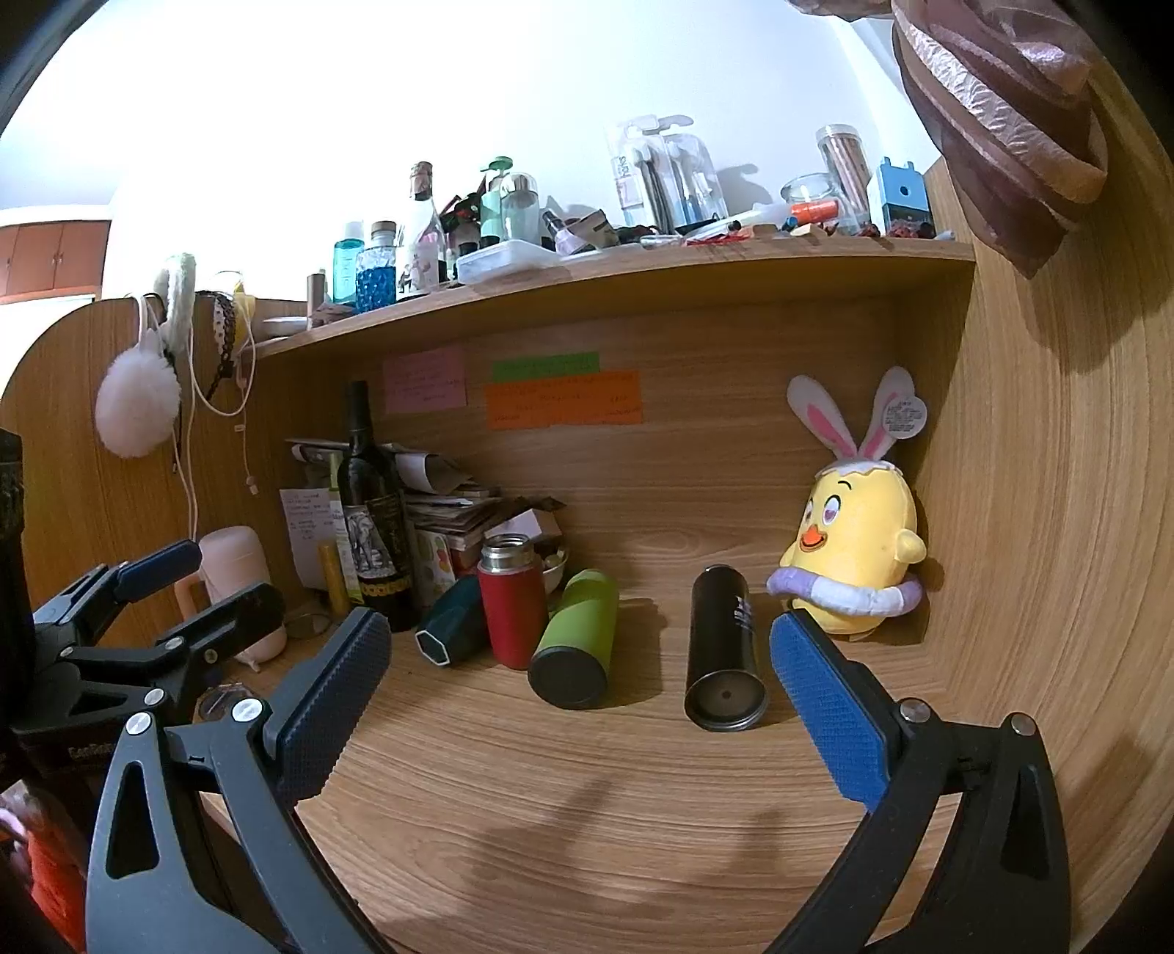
the light green cup at 574,638 aperture needed ... 6 centimeters
deeper of the light green cup at 574,638 and the dark green cup at 453,630 ... the dark green cup
deeper of the red cup at 511,602 and the black cup at 722,646 ... the red cup
